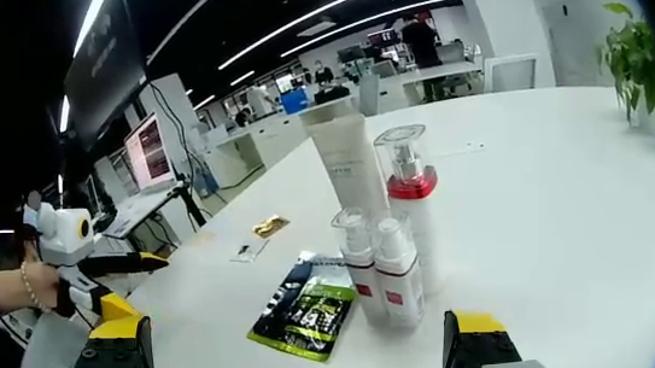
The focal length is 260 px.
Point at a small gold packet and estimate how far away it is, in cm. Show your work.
Pixel: (270, 226)
Edge pixels: (257, 233), (285, 218)
Size in pixels = sqrt((285 - 257)^2 + (233 - 218)^2) = 32 px
Physical size ≈ 6.6 cm
Depth = focal length * physical size / size in pixels = 260 * 6.6 / 32 = 53.6 cm
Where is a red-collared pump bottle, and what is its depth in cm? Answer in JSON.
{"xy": [410, 180], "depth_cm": 18.3}
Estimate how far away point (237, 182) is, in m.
3.975
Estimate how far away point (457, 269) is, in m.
0.237
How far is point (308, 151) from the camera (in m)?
0.972
